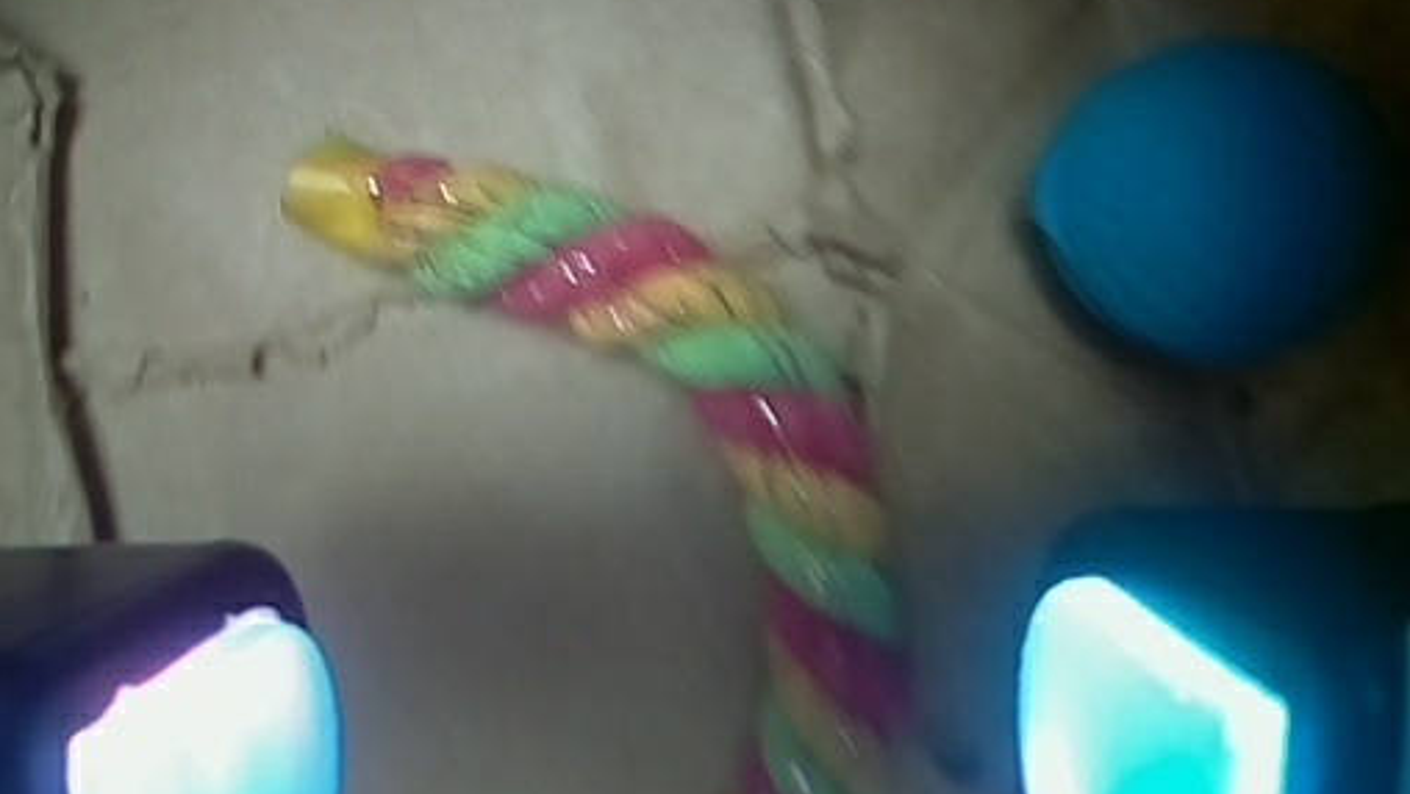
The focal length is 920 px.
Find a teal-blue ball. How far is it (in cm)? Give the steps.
Pixel: (1214, 187)
Edge pixels: (1062, 275), (1382, 127)
Span in the image = sqrt((1382 - 1062)^2 + (275 - 127)^2) = 353 px
Real span: about 3.8 cm
Distance from the camera = focal length * real span / span in the image = 920 * 3.8 / 353 = 9.9 cm
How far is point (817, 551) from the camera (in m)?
0.11
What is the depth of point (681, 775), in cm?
12.3
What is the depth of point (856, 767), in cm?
10.9
